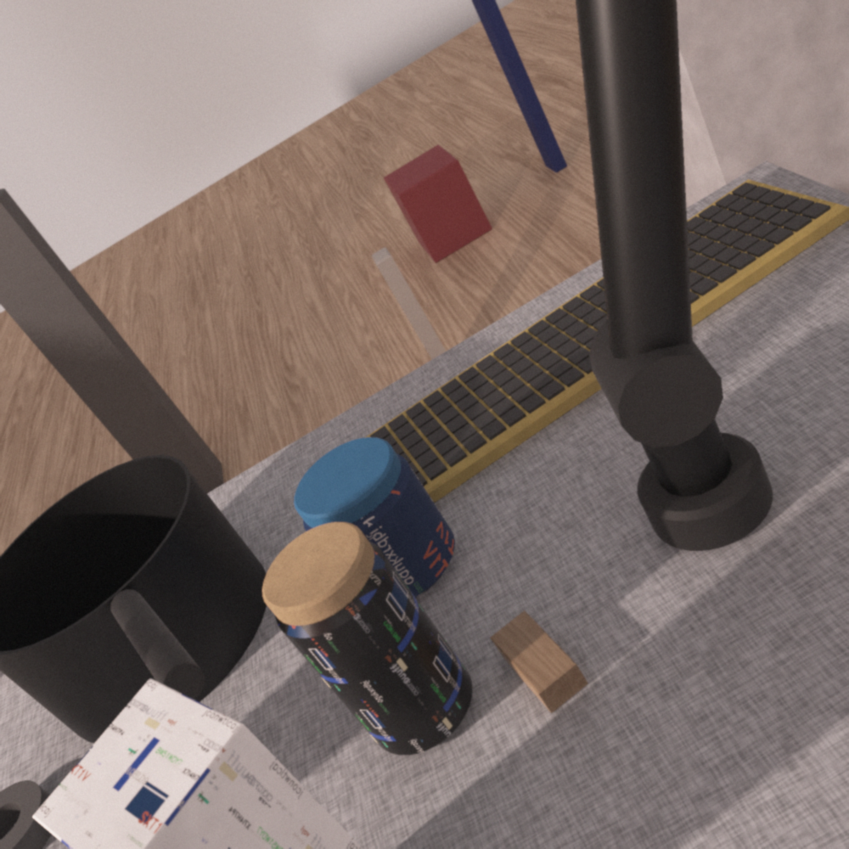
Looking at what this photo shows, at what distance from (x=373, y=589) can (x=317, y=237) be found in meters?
3.154

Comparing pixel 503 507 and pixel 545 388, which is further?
pixel 545 388

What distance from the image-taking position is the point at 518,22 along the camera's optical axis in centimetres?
454.4

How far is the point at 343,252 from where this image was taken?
3303 mm

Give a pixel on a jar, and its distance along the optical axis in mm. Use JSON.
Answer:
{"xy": [368, 638], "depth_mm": 518}

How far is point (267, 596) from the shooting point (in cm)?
52.5

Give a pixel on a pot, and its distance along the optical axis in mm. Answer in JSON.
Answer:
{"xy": [95, 563], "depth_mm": 840}

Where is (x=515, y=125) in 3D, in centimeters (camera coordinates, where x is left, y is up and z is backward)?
(-32.9, 107.9, -346.3)

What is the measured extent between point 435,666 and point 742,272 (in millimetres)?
427

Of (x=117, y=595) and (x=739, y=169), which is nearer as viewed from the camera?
(x=117, y=595)

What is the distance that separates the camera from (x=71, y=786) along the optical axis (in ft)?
1.313

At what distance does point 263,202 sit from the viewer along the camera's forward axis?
4.253 meters

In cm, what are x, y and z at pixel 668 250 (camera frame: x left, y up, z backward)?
(-12.5, 9.0, -49.3)

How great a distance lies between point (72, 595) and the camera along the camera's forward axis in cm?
82.9

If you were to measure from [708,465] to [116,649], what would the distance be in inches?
16.30

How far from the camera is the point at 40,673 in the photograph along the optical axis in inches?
26.31

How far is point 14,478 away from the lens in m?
3.150

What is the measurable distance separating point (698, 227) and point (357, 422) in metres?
0.359
